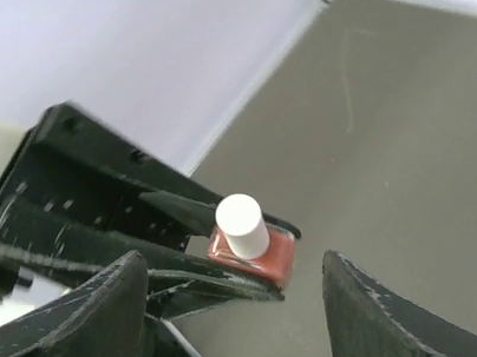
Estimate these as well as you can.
(1) How wide does the hand have to open to take the white cap at column 240, row 222?
Solution: 0.015 m
(2) Compute the norm of the vector from the nail-polish bottle at column 244, row 244 to the white cap at column 240, row 222.
Solution: 0.012 m
